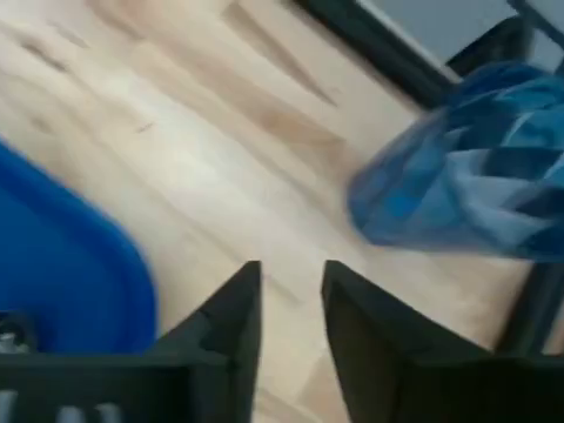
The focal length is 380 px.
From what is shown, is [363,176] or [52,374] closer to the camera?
[52,374]

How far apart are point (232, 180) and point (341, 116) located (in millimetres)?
90

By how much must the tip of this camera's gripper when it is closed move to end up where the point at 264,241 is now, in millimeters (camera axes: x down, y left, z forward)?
(-1, 14, 130)

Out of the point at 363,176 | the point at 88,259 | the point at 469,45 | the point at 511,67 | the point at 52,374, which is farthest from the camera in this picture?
the point at 469,45

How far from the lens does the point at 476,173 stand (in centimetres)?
16.3

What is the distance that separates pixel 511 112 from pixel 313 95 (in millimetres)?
131

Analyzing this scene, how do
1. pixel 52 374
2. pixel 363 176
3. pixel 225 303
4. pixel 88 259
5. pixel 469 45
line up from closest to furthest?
pixel 52 374 < pixel 225 303 < pixel 88 259 < pixel 363 176 < pixel 469 45

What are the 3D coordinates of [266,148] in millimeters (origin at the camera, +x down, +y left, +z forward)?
(-41, 11, 250)

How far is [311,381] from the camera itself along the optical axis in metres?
0.23

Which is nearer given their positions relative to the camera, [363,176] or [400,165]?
[400,165]

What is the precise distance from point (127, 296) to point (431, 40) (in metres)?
0.27

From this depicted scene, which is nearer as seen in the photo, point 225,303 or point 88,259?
point 225,303

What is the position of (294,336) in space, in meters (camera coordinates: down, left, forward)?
(0.076, -0.007, 0.234)

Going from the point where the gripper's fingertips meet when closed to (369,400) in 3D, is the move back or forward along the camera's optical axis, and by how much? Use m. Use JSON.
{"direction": "back", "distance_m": 0.033}

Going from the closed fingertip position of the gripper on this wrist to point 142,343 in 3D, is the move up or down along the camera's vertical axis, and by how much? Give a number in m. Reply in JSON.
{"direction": "down", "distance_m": 0.050}

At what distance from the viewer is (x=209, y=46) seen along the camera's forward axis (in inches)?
9.87

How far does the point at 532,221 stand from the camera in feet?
0.52

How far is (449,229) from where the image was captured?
7.20 inches

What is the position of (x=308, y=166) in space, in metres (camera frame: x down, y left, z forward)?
(-0.030, -0.017, 0.256)

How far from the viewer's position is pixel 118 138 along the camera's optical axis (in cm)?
22.4

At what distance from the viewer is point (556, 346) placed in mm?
272

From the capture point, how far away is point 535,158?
0.527 ft

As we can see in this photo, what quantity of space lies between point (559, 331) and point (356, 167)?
180mm

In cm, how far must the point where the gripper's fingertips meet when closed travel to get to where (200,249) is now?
12.8

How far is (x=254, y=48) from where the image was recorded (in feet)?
0.85

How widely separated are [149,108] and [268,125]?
0.248 ft

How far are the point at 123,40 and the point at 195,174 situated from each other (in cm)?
9.6
